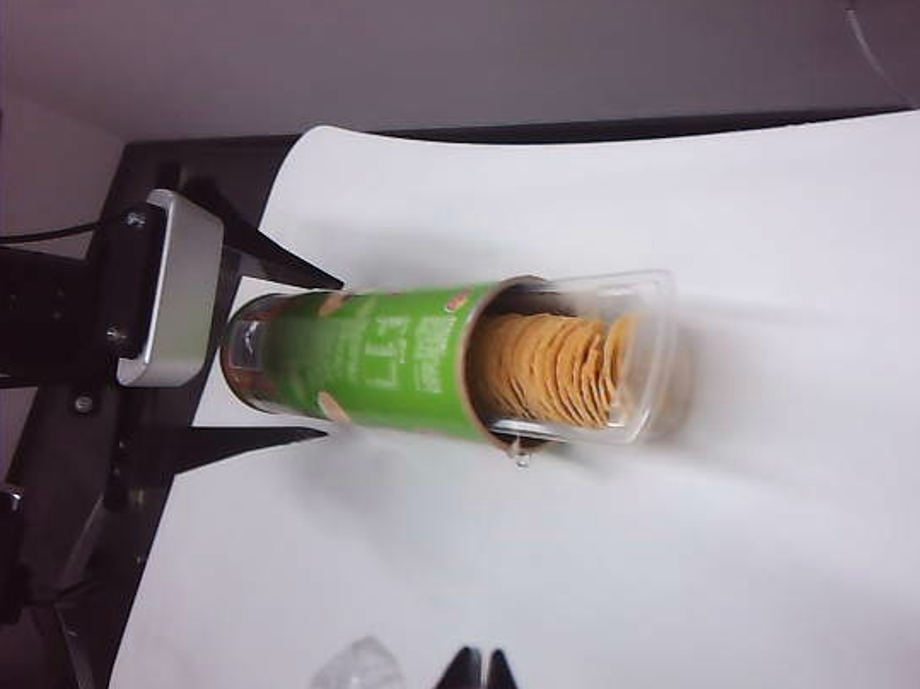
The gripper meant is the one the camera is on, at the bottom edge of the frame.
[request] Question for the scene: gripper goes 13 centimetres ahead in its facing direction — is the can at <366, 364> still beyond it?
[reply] yes
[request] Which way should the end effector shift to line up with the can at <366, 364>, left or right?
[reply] left
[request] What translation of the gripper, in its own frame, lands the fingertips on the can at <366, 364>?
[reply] left by 7.5 centimetres, down by 9.1 centimetres, forward by 21.6 centimetres
